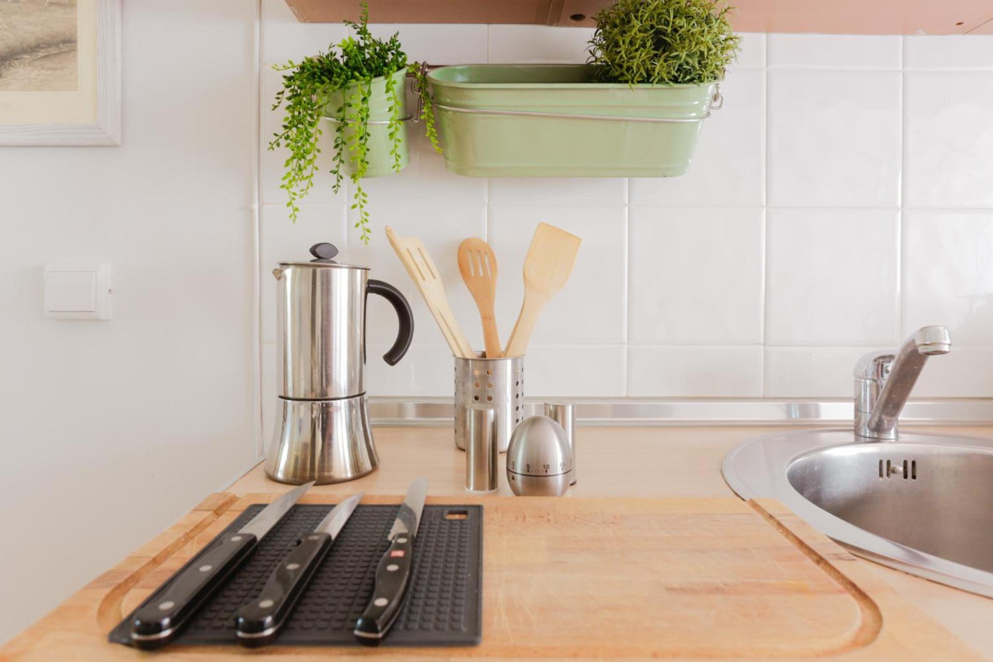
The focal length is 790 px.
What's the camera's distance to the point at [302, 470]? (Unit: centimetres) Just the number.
75.1
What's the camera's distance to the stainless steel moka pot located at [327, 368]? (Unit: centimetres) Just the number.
75.1
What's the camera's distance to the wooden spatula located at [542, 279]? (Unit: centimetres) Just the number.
92.1
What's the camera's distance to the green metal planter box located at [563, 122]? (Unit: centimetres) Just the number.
88.9
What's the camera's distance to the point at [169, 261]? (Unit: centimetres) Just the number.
99.4
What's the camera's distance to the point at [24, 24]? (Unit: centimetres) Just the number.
97.1
